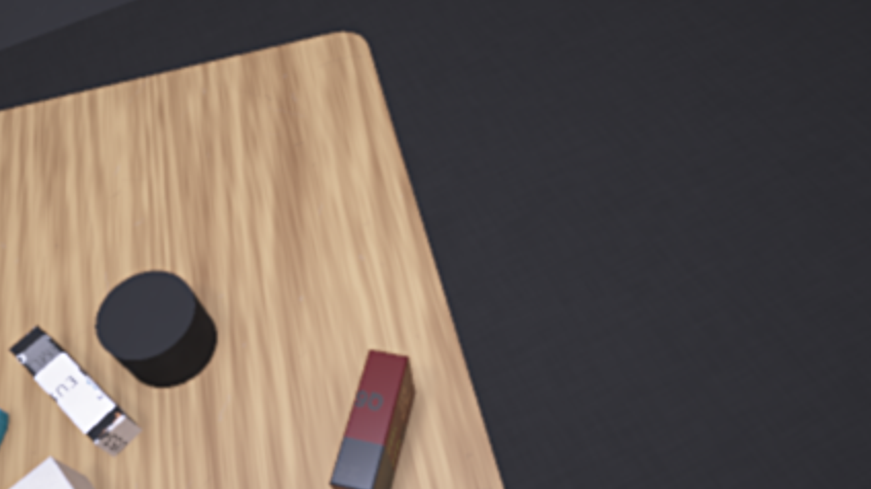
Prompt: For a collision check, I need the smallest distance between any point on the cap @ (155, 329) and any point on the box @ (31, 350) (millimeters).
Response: 13 mm

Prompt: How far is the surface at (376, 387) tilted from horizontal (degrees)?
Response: 0°

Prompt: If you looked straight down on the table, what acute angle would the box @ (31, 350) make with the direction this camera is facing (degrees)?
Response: 46°

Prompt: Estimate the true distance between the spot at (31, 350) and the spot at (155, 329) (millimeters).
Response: 63 mm

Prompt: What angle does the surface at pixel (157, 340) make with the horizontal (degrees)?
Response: 1°

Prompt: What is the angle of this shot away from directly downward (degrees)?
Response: 34°

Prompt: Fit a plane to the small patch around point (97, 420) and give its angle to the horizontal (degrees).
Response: 1°

